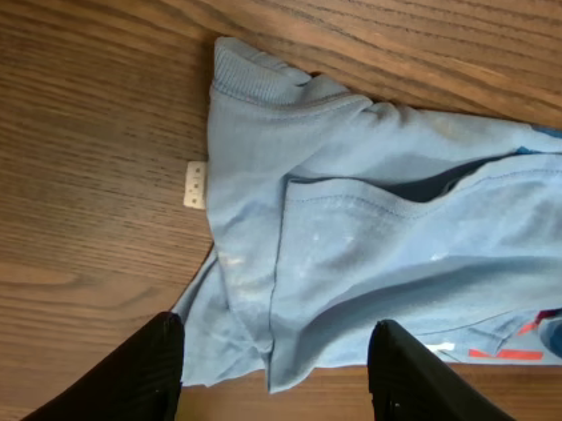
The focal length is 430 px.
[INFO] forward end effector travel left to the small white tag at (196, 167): 12 centimetres.
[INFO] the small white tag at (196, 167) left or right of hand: Left.
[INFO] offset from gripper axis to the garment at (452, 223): Right by 9 centimetres, down by 5 centimetres.
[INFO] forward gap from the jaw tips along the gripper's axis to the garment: 12 centimetres.
